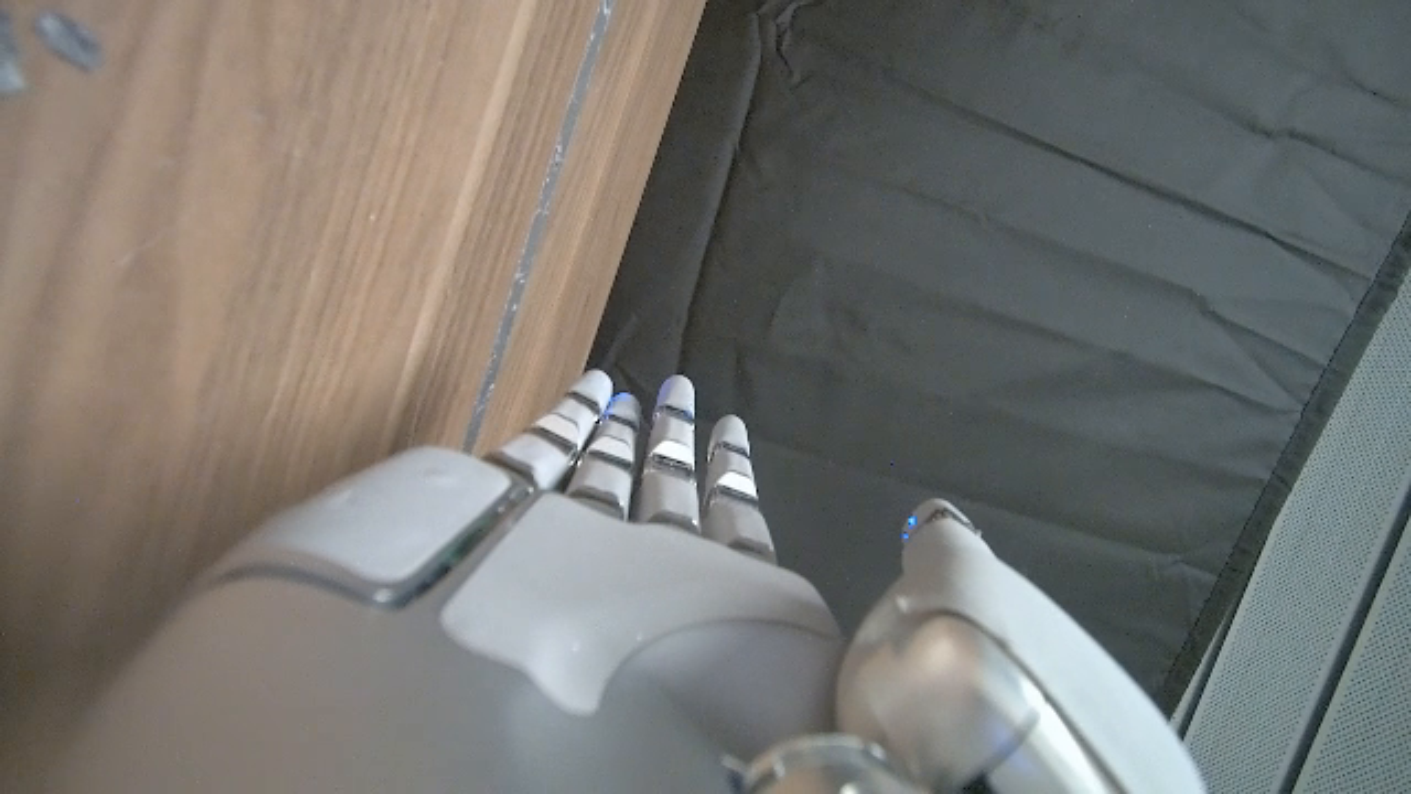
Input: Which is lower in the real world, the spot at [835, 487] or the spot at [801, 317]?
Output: the spot at [801, 317]
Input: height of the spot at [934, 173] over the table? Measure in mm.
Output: 280 mm
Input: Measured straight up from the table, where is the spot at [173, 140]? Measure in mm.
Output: 0 mm
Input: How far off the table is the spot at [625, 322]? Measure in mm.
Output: 25 mm
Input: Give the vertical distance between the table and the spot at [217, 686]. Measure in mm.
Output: 71 mm
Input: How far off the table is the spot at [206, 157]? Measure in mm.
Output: 0 mm
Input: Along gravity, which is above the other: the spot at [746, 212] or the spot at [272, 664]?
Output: the spot at [746, 212]
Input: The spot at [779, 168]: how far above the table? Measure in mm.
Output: 126 mm
